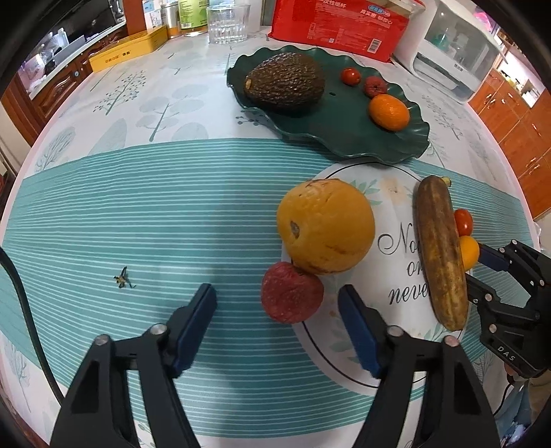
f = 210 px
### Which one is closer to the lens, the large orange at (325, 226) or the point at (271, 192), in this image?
large orange at (325, 226)

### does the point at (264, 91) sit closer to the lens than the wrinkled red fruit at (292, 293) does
No

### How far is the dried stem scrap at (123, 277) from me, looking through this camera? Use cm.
11.7

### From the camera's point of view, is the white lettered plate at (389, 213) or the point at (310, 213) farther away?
white lettered plate at (389, 213)

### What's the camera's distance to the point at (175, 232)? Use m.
0.133

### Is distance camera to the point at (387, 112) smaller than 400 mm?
Yes

